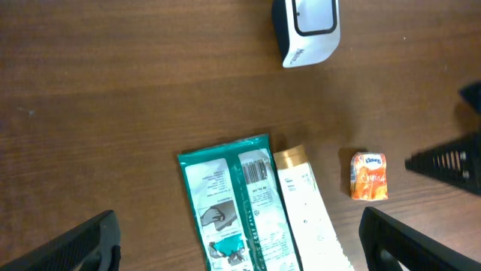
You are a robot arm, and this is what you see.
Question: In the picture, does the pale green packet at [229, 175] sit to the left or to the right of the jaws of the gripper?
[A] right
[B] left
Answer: B

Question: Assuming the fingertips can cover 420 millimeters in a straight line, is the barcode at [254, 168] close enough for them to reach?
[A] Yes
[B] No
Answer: A

